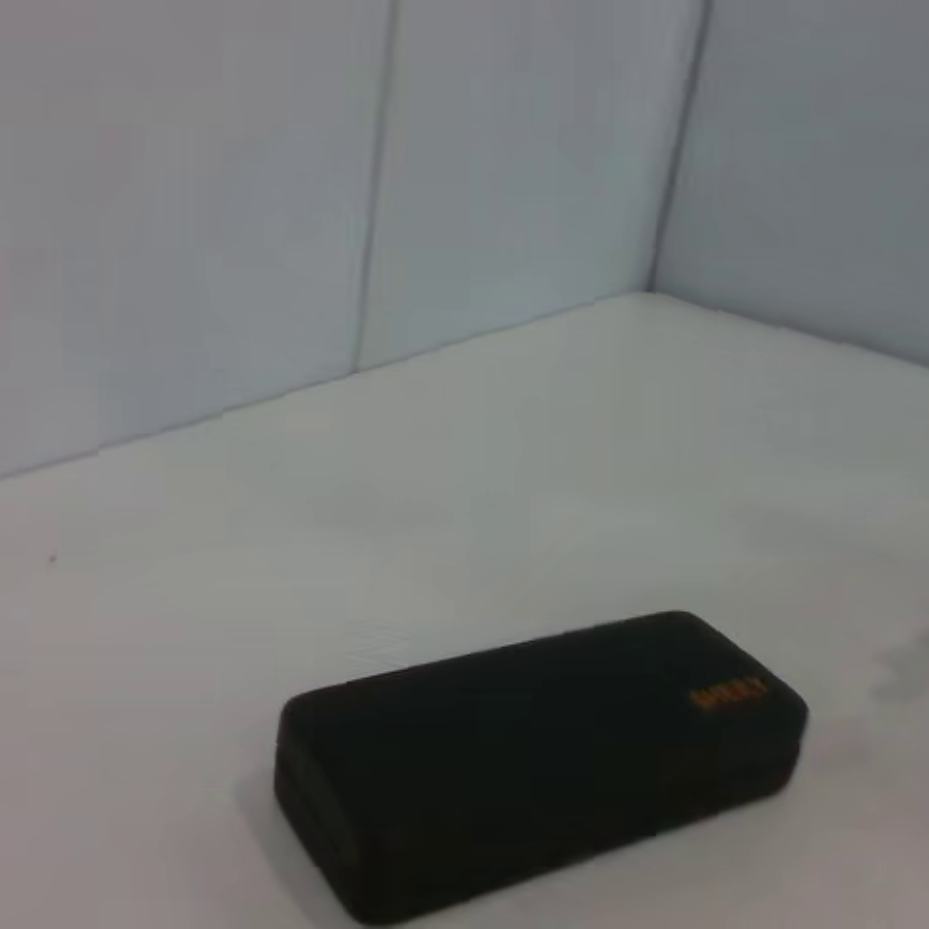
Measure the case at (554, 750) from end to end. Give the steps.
Real size: about 16.7 cm
Edge pixels: (292, 825), (787, 684)
Apparent size = sqrt((787 - 292)^2 + (825 - 684)^2) = 515 px
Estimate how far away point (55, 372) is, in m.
0.519
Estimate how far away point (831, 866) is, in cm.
35.6
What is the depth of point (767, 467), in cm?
65.5
